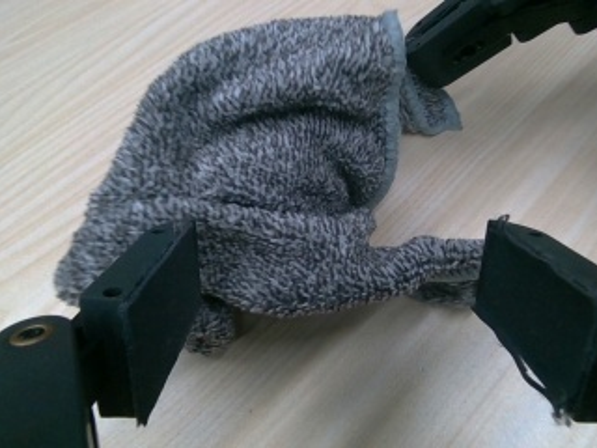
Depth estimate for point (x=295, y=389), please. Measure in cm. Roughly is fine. 15
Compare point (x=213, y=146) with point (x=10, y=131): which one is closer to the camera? point (x=213, y=146)
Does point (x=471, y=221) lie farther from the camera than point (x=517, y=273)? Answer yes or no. yes
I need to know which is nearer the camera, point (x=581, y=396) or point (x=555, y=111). point (x=581, y=396)
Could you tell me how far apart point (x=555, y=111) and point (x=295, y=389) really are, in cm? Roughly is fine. 18
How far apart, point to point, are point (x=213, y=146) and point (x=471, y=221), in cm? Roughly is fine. 11
